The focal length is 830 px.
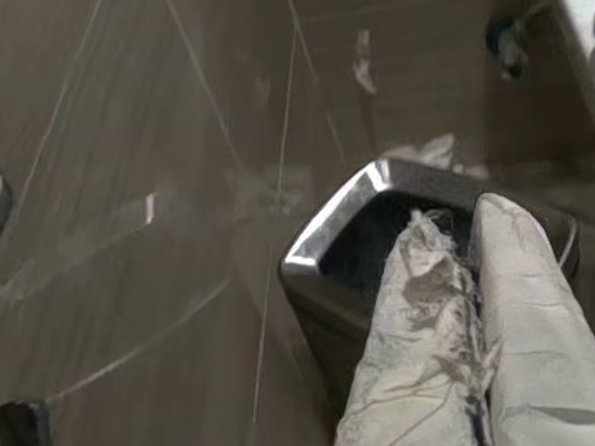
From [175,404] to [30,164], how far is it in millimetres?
173

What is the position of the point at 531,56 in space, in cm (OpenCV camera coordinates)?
(29.4, -20.7, 102.2)

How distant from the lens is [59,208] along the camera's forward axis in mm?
395

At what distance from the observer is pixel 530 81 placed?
1.054 m

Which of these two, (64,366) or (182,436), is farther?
(182,436)

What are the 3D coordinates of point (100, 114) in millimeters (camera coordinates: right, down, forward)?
(-101, -57, 456)

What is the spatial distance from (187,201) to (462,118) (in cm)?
64.7

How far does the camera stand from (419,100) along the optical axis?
1.107 m

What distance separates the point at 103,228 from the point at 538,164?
0.856 m

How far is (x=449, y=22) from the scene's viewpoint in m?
1.008

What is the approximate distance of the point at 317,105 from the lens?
1075mm

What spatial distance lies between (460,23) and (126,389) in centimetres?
72.7

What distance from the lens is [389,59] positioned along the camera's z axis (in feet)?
3.486

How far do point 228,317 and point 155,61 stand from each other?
18.4cm

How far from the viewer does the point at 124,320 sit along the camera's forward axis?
0.438 metres

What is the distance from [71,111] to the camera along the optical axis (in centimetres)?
42.4

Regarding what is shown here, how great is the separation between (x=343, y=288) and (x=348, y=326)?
0.119 ft

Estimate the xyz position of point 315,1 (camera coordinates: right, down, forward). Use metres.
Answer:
(0.027, -0.263, 1.011)

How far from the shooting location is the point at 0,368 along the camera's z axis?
32.8cm
